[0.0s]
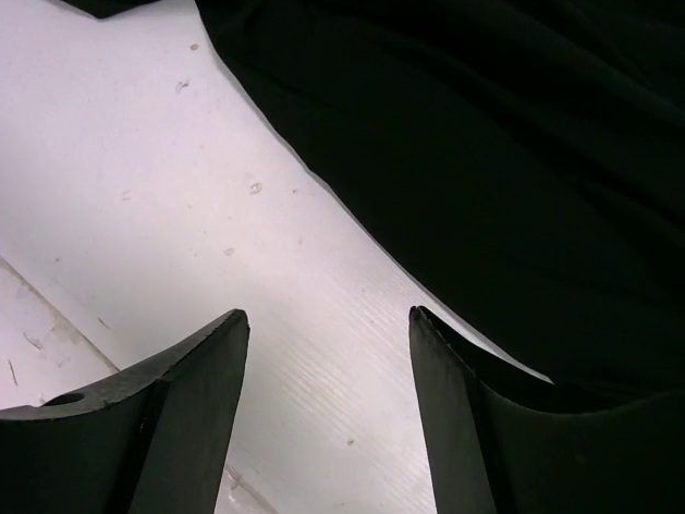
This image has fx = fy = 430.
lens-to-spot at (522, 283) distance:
26.0 cm
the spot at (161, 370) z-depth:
9.0 cm
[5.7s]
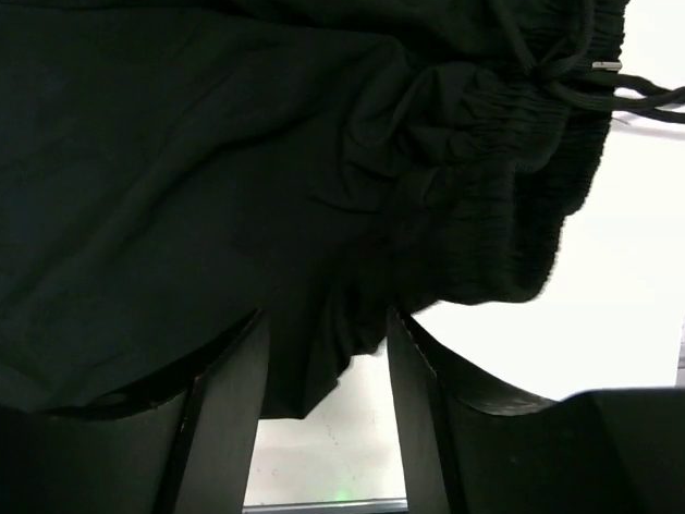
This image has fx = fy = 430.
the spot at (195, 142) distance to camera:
20.3 cm
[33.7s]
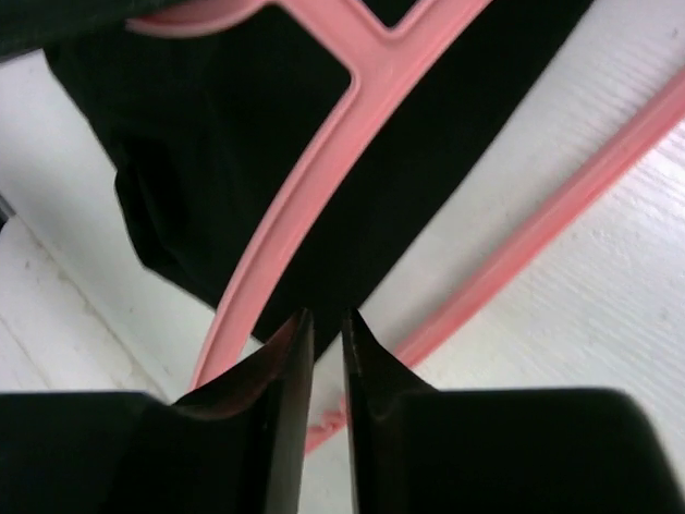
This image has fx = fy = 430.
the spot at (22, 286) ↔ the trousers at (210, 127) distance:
26.7 cm
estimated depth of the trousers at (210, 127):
26.2 cm
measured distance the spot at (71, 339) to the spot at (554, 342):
36.4 cm
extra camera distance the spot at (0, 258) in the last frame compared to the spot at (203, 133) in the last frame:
13.5 cm
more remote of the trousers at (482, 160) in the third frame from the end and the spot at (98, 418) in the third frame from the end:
the trousers at (482, 160) in the third frame from the end
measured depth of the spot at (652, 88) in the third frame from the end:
24.7 cm
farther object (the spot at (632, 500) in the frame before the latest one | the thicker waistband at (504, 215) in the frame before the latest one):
the thicker waistband at (504, 215) in the frame before the latest one
